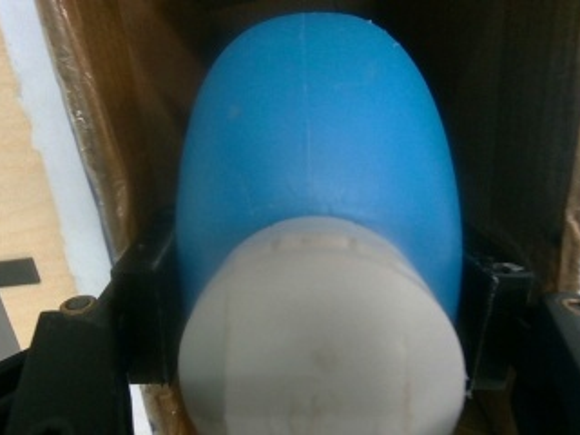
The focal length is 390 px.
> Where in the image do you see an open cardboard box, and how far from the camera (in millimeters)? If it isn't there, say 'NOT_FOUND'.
(87, 136), 74 mm
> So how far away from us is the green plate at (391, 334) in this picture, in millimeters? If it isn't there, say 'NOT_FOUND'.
NOT_FOUND
